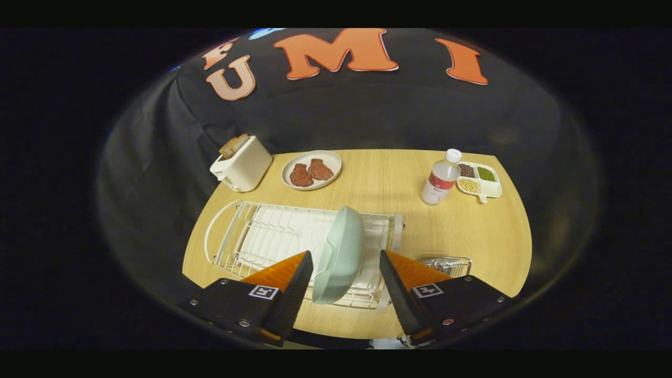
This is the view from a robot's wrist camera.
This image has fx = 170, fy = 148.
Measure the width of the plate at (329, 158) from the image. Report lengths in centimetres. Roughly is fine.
19

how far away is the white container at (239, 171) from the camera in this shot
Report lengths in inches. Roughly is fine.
17

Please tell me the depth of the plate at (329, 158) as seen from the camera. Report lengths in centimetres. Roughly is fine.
52

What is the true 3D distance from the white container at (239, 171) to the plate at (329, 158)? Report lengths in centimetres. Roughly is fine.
30

